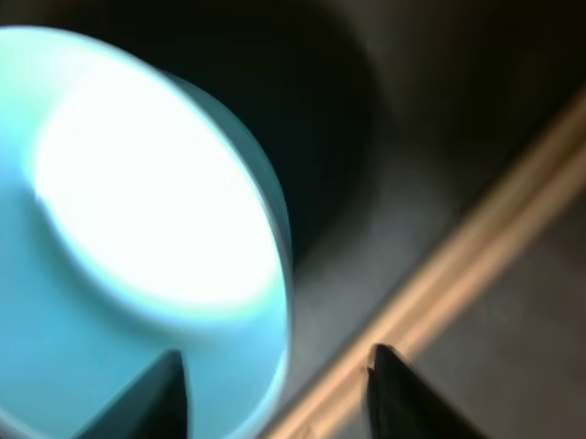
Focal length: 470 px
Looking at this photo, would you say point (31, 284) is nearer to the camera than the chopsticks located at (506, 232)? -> No
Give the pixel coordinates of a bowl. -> (58, 247)
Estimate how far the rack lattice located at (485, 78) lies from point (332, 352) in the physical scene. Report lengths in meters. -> I can't spot any rack lattice.
